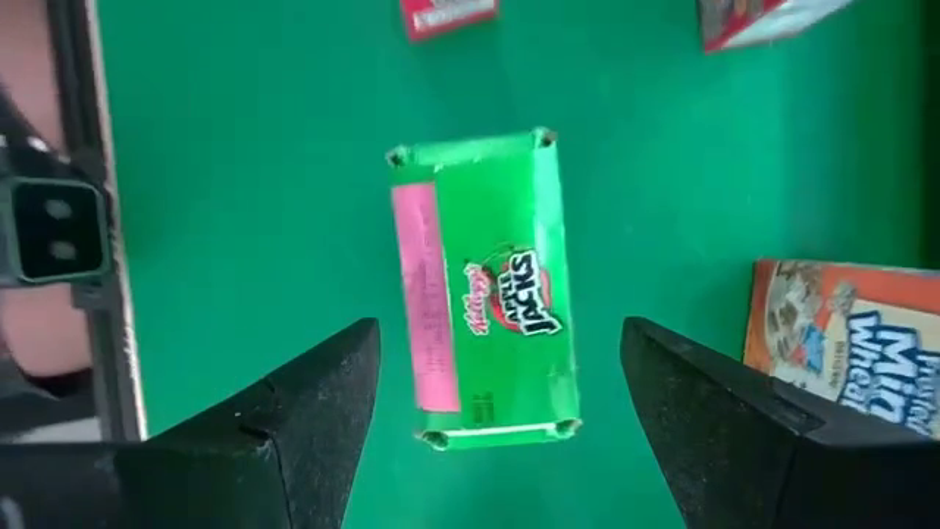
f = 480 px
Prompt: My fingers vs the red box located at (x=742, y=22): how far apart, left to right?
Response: 10.5 centimetres right

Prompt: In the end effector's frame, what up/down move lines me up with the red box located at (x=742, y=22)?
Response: 8.1 centimetres up

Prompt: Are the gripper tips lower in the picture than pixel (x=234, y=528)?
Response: no

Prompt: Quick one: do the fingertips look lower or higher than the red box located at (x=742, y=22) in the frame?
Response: lower

